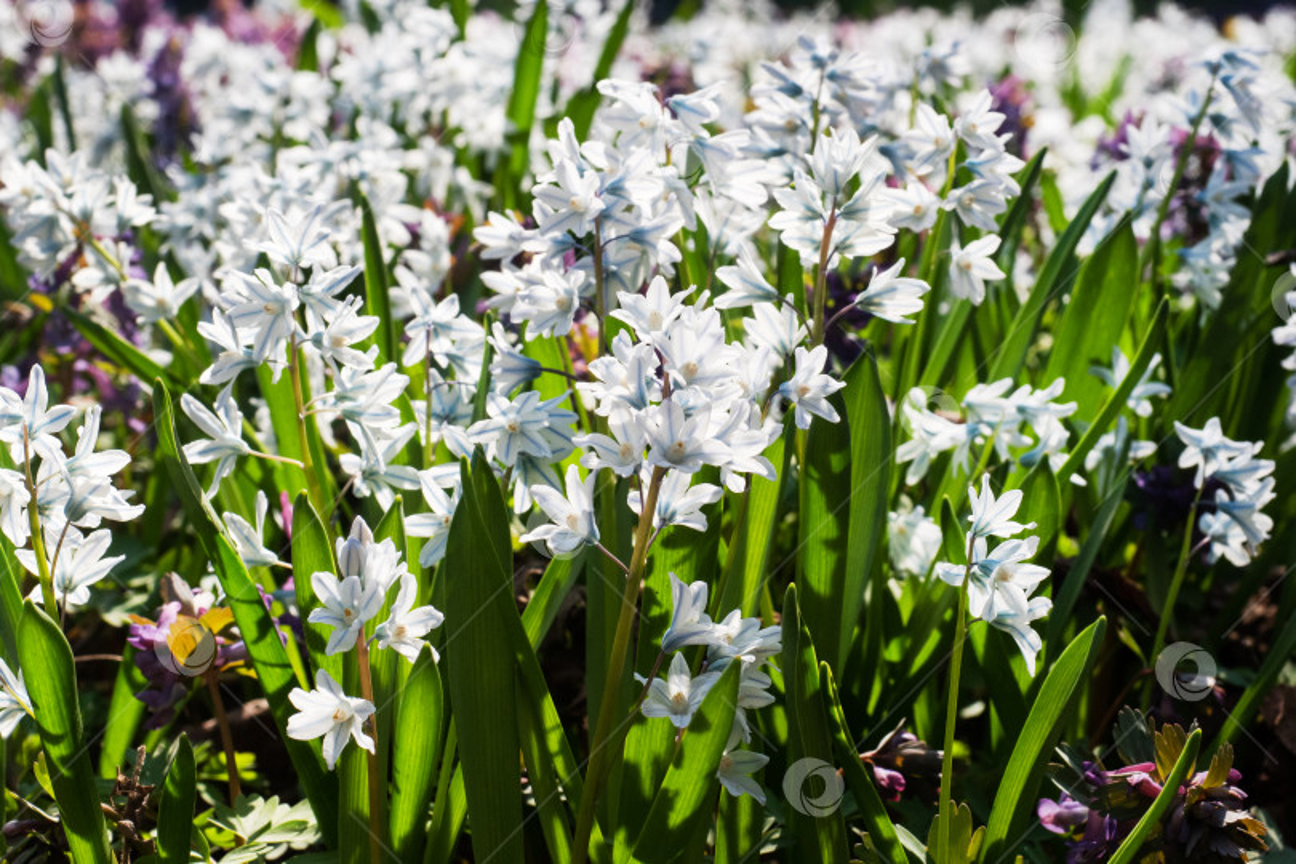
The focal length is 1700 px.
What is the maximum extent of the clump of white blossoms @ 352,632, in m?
0.058 m

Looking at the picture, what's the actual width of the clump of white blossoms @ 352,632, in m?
0.033 m

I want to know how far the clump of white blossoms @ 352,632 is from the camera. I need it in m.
0.419 m

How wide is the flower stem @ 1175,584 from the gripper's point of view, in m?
0.004 m

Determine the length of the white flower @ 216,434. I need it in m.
0.028 m

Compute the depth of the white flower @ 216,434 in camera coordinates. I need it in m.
0.468 m

